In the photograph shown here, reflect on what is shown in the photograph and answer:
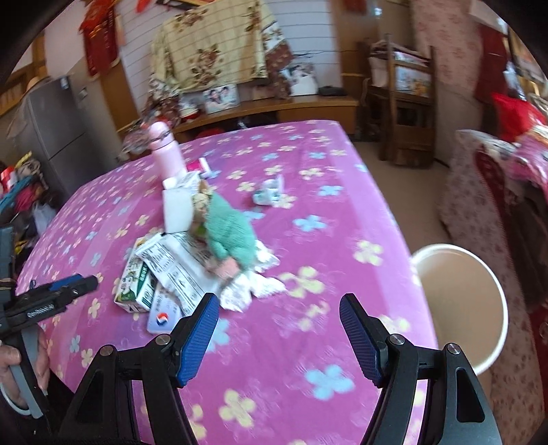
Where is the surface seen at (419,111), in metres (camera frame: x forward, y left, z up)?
(0.981, -0.978, 0.897)

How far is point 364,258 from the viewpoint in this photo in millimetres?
248

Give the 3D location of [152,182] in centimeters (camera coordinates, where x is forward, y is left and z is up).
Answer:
(52.1, 35.8, 17.7)

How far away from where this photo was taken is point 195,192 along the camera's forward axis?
37.5cm

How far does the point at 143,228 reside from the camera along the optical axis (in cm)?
37.1

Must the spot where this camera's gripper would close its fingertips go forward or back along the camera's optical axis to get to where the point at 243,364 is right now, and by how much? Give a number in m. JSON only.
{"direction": "forward", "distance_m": 0.055}

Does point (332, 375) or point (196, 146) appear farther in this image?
point (196, 146)

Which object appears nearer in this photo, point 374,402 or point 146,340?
point 374,402

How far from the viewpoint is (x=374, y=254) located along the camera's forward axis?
0.819 feet

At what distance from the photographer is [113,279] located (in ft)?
0.945

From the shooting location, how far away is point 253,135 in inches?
24.76

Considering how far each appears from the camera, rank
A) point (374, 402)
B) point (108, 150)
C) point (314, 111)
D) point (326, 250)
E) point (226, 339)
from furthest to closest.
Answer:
point (108, 150), point (314, 111), point (326, 250), point (226, 339), point (374, 402)

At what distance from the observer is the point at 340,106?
44.32 inches

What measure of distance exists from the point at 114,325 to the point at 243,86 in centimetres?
167.9

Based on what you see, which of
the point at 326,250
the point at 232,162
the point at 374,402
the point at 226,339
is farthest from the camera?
the point at 232,162

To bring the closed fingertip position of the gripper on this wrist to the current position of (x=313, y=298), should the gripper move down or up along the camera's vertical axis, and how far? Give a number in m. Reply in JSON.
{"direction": "down", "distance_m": 0.024}

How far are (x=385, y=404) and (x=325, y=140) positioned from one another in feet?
1.903

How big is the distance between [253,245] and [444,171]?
1.602 m

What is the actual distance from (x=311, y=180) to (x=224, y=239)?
0.768 ft

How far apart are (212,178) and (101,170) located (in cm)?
216.5

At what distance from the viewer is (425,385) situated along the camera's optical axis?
13.2 cm

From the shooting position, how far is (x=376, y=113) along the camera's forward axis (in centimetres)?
126.1

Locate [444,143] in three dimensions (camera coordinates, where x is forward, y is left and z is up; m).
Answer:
(1.011, -1.185, 0.701)

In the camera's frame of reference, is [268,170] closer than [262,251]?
No

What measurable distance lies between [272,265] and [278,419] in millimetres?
169

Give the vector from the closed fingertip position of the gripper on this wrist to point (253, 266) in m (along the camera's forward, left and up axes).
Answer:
(0.103, 0.026, 0.011)

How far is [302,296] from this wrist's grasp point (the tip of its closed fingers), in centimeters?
10.5
